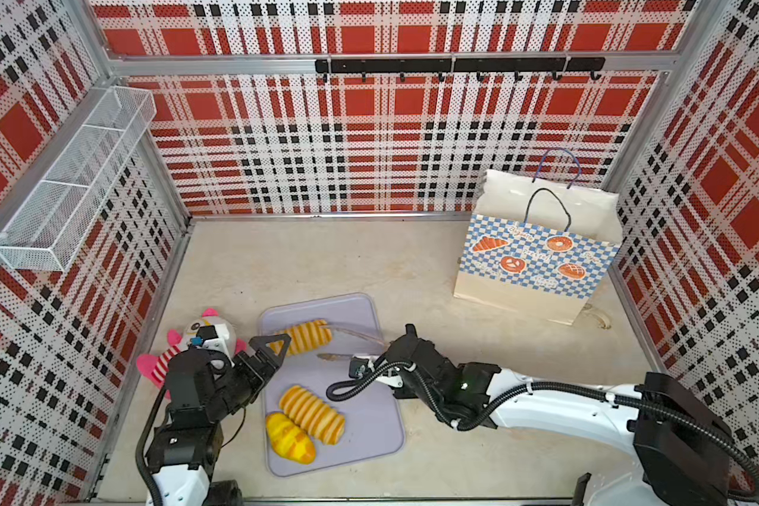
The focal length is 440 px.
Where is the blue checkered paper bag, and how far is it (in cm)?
(538, 244), 86.5 cm
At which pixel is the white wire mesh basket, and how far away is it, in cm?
(46, 233), 69.2 cm
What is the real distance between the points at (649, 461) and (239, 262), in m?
0.975
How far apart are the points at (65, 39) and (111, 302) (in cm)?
52.1
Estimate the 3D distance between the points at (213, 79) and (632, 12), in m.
0.868
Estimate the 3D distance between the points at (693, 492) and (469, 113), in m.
0.842
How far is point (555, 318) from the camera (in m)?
1.008
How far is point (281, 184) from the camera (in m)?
1.207
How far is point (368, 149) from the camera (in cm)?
112.6
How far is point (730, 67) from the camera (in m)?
0.809
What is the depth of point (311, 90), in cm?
98.5
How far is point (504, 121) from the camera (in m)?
1.056
